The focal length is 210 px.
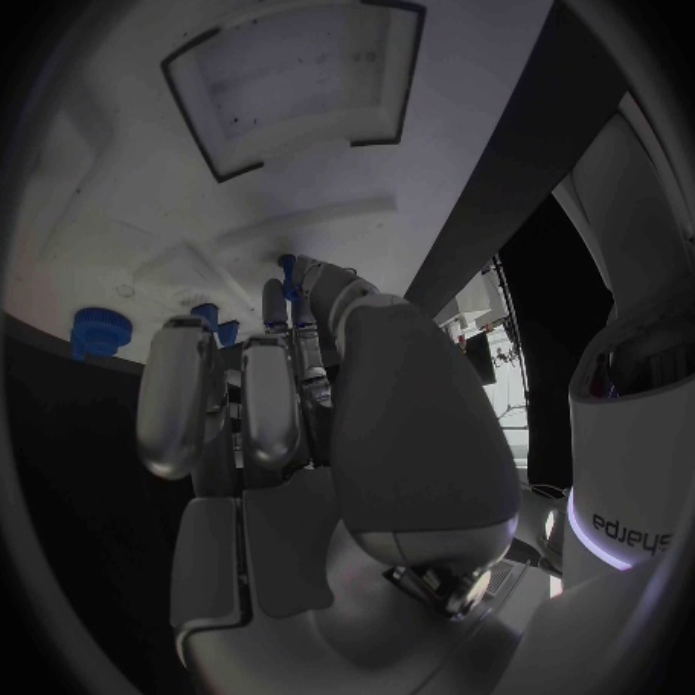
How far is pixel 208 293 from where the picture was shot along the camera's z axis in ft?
0.441

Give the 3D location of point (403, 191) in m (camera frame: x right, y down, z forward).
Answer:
(0.032, -0.071, 0.101)

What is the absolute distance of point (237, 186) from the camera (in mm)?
77

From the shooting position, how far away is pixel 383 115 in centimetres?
4.9

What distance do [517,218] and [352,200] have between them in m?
0.167

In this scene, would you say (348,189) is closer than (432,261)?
Yes

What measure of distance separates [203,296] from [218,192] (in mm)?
83

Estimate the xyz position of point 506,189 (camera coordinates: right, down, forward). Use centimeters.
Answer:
(11.7, -9.3, 10.6)

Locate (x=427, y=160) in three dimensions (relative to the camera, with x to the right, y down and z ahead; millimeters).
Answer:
(41, -77, 84)

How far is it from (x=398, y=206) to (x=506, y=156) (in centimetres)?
7.6

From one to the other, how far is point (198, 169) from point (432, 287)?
0.836ft

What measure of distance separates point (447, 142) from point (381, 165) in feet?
0.116

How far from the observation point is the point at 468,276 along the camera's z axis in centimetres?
24.4

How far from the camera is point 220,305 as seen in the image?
15.3cm

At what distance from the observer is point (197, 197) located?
7.1cm

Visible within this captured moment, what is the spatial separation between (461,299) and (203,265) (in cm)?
158.4

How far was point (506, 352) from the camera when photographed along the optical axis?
2.771 metres

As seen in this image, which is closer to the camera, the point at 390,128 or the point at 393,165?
the point at 390,128

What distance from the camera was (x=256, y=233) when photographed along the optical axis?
4.07 inches

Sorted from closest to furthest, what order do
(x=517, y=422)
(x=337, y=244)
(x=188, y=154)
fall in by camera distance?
(x=188, y=154), (x=337, y=244), (x=517, y=422)

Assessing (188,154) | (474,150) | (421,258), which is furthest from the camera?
(421,258)

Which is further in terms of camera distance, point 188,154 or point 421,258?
point 421,258

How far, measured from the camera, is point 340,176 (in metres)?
0.086
